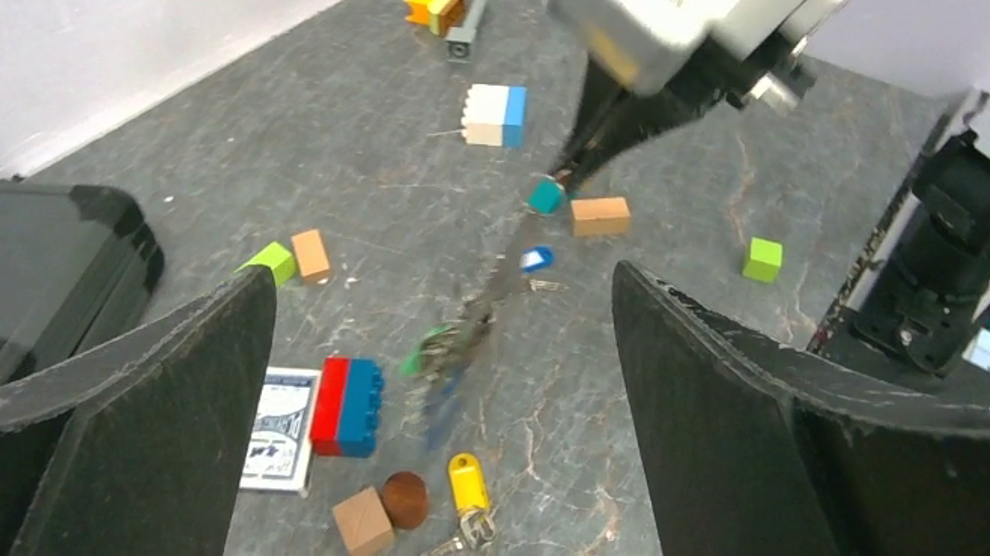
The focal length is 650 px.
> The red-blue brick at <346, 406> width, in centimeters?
about 4.5 cm
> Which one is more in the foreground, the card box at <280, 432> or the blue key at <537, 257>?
the card box
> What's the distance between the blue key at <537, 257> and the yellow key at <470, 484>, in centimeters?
about 20.9 cm
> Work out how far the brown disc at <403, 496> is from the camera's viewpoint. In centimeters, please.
about 42.2 cm
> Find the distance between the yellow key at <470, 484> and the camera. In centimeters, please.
about 45.0 cm
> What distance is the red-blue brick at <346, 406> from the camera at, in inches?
about 18.3 in
